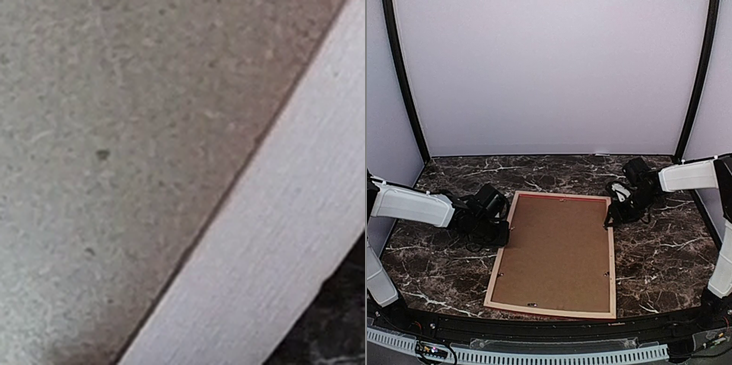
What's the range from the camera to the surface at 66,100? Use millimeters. About 95 mm.
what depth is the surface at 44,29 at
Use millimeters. About 94 mm.
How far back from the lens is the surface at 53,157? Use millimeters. About 97 mm.
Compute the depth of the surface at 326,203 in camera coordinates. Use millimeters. About 78 mm.
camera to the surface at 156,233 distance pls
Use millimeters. About 96 mm.
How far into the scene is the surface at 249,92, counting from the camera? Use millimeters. About 89 mm.
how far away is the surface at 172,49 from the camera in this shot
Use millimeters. About 90 mm.
